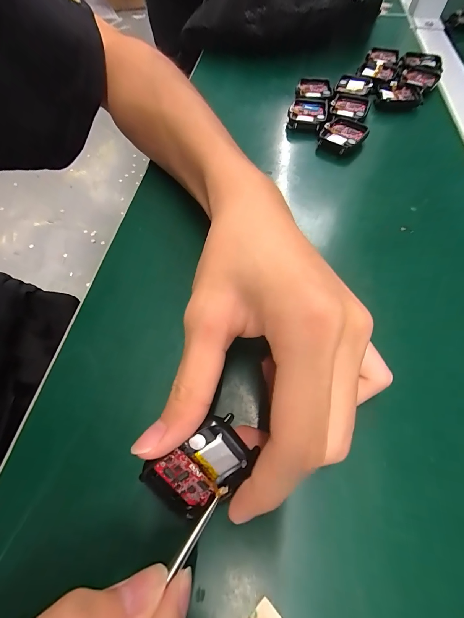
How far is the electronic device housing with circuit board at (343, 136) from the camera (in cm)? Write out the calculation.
Edge pixels: (320, 131), (361, 145)
Physical size ≈ 4.2 cm
Apparent size = √((361 − 320)² + (145 − 131)²) = 43 px
Focal length ≈ 270 px
Depth = focal length × physical size / apparent size = 270 × 4.2 / 43 = 26.4 cm
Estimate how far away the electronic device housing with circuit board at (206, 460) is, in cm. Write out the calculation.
Edge pixels: (140, 481), (233, 416)
Physical size ≈ 5.3 cm
Apparent size = √((233 − 140)² + (481 − 416)²) = 113 px
Depth = focal length × physical size / apparent size = 270 × 5.3 / 113 = 12.7 cm
